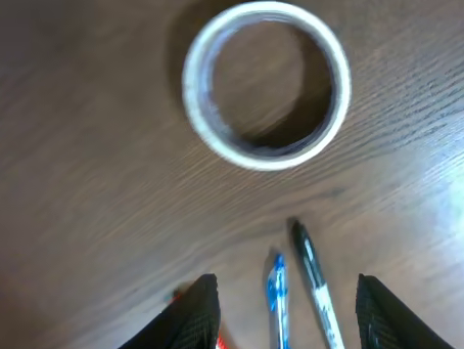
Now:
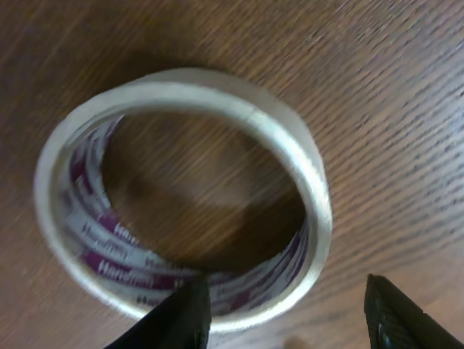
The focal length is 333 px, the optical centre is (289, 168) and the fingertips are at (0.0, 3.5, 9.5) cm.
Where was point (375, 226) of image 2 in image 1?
[369, 122]
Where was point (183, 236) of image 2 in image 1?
[251, 116]
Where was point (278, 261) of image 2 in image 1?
[308, 137]
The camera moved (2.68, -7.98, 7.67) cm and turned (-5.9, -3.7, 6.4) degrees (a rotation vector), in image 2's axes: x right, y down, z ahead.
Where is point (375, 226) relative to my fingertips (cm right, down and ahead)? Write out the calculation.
Match in image 1: (369, 122)
Lens distortion: small
With the camera's turn undone = (369, 122) rotated by (5.9, 3.7, -6.4) degrees = (386, 75)
Shift in y = 75 − 226 = -151 px
Pixels from centre = 75 − 168 = -93 px
Depth = (focal length × move down − pixels from centre × move ahead) ÷ shift = (333 × (-7.98) − (-93) × 7.67) ÷ (-151) = (-2657.34 − (-713.31)) ÷ (-151) = -1944.03 ÷ (-151) = 12.9 cm
Right of the camera = (x − centre x) × depth ÷ focal length = (375 − 289) × 12.9 ÷ 333 = 3.3 cm
Down from the camera = (y − centre y) × depth ÷ focal length = (226 − 168) × 12.9 ÷ 333 = 2.2 cm
Offset = (right, down, depth) − fingertips = (3.3, 2.2, 12.9) − (0.0, 3.5, 9.5) = (3.3, -1.3, 3.4) cm
Is that point where the fingertips would close? no
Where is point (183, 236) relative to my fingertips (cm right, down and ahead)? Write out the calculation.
Match in image 1: (251, 116)
Lens distortion: small
With the camera's turn undone = (251, 116) rotated by (5.9, 3.7, -6.4) degrees = (264, 84)
Shift in y = 84 − 236 = -152 px
Pixels from centre = 84 − 168 = -84 px
Depth = (focal length × move down − pixels from centre × move ahead) ÷ shift = (333 × (-7.98) − (-84) × 7.67) ÷ (-152) = (-2657.34 − (-644.28)) ÷ (-152) = -2013.06 ÷ (-152) = 13.2 cm
Right of the camera = (x − centre x) × depth ÷ focal length = (183 − 289) × 13.2 ÷ 333 = -4.2 cm
Down from the camera = (y − centre y) × depth ÷ focal length = (236 − 168) × 13.2 ÷ 333 = 2.7 cm
Offset = (right, down, depth) − fingertips = (-4.2, 2.7, 13.2) − (0.0, 3.5, 9.5) = (-4.2, -0.8, 3.7) cm
Is that point where the fingertips would close? no
